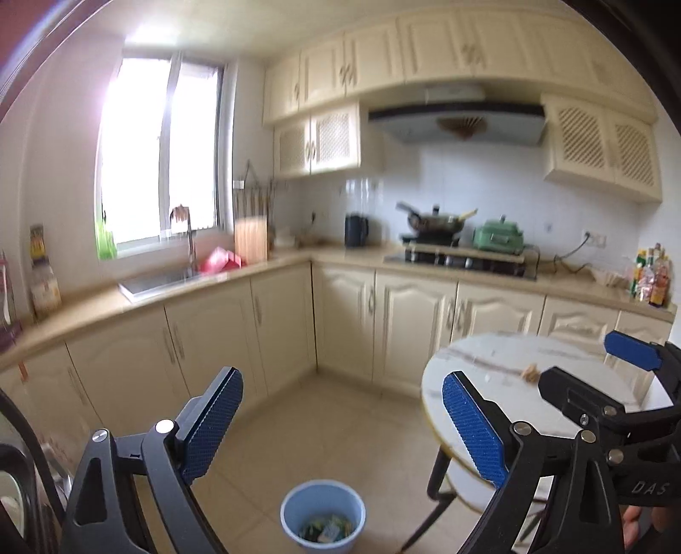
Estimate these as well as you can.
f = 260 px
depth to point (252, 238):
1.53m
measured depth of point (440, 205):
1.65m
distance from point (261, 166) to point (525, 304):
1.92m
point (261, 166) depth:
1.80m
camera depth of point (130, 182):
1.14m
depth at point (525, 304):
1.00m
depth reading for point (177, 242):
1.32m
